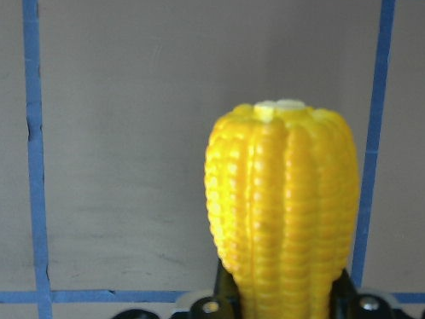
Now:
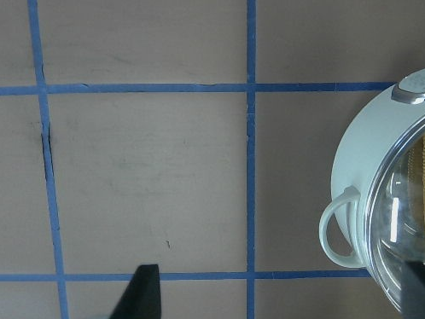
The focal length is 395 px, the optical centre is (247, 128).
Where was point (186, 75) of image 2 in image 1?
hidden
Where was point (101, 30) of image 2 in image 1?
[142, 217]
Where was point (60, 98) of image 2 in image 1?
[71, 309]
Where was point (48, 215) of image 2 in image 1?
out of view
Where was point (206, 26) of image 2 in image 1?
hidden
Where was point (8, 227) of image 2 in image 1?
out of view
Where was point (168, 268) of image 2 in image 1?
out of view
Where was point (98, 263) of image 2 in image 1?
out of view
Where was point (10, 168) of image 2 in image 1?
out of view
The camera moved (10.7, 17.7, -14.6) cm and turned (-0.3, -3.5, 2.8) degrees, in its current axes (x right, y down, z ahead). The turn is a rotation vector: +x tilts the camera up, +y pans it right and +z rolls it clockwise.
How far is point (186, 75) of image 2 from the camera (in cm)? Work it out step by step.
Same point in image 1: hidden, so can't triangulate
Depth ≈ 45.2 cm
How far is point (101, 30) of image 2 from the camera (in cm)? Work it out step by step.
Same point in image 1: (142, 217)
Lens distortion: small
Corrected for the turn = (142, 217) rotated by (0.3, 3.5, -2.8) degrees = (172, 218)
Disparity in y = 218 - 30 = 188 px
Pixels from centre = 218 - 128 = 90 px
Depth = (focal length * move down - pixels from centre * move ahead) / disparity = (395 * 17.7 - 90 * (-14.6)) / 188 = (6991.5 - (-1314)) / 188 = 8305.5 / 188 = 44.2 cm
